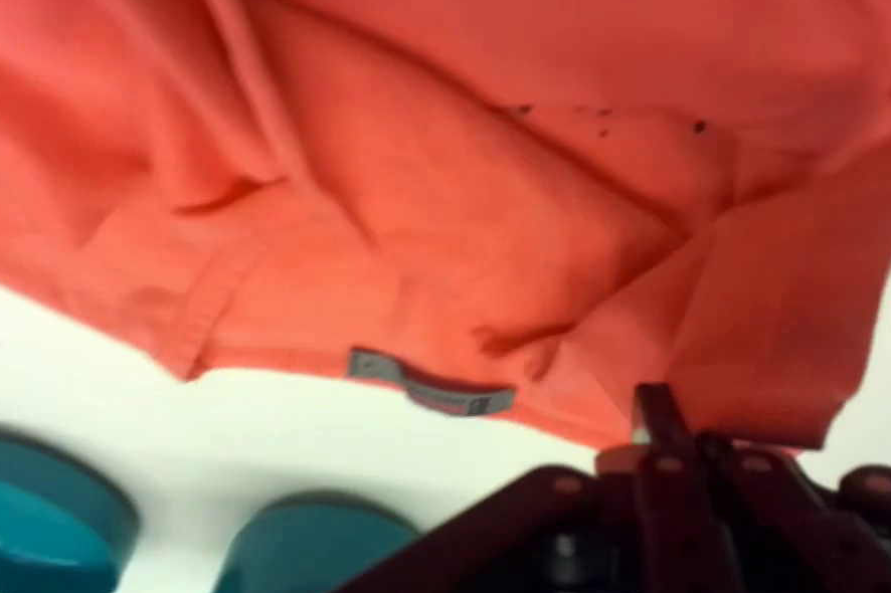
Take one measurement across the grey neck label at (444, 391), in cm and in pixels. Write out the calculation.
Real size ≈ 6.5 cm
Opposite edges: (347, 365), (507, 409)
Size in pixels = √((507 − 347)² + (409 − 365)²) = 166 px
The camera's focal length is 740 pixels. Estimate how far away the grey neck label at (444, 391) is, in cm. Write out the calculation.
Depth = focal length × real size / size in pixels = 740 × 6.5 / 166 = 29.0 cm
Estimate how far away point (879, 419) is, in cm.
29.8
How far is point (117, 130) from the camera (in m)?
0.22
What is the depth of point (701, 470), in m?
0.13
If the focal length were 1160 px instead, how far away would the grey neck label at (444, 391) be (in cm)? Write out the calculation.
Depth = focal length × real size / size in pixels = 1160 × 6.5 / 166 = 45.4 cm
